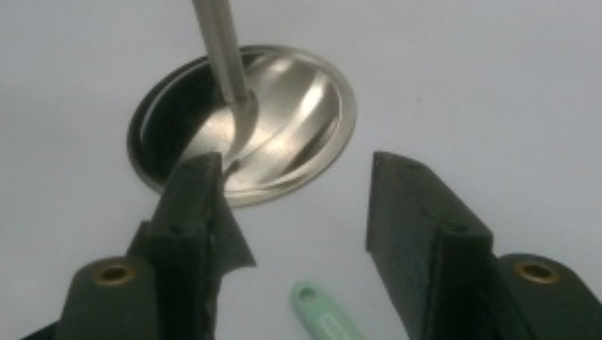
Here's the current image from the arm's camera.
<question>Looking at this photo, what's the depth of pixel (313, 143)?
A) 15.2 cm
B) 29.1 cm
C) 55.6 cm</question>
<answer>B</answer>
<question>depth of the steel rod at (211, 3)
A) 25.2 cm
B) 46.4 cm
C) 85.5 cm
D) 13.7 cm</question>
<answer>A</answer>
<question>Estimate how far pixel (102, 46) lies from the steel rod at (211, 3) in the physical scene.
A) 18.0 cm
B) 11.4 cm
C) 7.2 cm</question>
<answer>A</answer>
